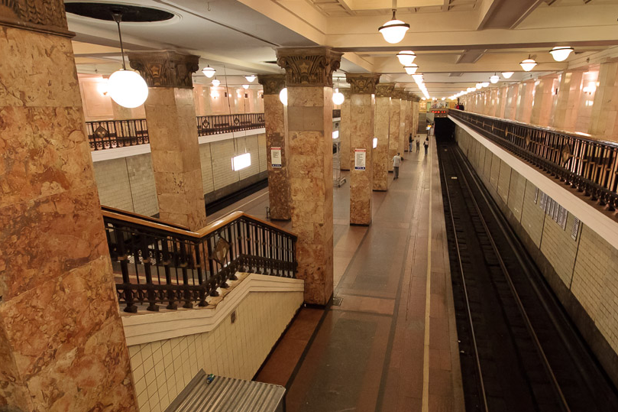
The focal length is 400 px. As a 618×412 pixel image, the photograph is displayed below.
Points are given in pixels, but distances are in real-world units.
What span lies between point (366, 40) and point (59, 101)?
21.8 ft

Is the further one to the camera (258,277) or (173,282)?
(258,277)

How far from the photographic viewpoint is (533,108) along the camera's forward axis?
18.6m

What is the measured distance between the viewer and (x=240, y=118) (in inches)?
1014

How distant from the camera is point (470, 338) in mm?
7859

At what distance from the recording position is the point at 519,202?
1417 cm

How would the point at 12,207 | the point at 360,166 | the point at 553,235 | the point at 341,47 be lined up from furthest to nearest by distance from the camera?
the point at 360,166, the point at 553,235, the point at 341,47, the point at 12,207

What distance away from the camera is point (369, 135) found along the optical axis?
1437 cm

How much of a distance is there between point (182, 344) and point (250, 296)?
1.91m

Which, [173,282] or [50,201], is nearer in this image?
[50,201]

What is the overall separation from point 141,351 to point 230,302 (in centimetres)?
167

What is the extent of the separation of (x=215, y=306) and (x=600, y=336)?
23.2 ft

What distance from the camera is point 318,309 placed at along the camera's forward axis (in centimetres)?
871

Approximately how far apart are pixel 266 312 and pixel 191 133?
3872 mm

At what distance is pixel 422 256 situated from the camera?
1154cm

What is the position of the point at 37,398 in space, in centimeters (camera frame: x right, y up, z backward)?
(-156, -113, -240)

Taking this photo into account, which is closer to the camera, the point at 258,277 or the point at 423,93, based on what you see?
the point at 258,277

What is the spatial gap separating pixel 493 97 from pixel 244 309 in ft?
98.7

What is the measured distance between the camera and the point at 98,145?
12.8 metres

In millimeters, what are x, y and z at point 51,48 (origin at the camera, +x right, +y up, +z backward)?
(-1461, 888, -2542)

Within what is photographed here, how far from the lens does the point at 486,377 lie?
6.66 meters

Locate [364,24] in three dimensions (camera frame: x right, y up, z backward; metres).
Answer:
(1.11, 3.50, -8.12)

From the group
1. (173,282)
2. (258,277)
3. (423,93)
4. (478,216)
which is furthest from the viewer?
(423,93)
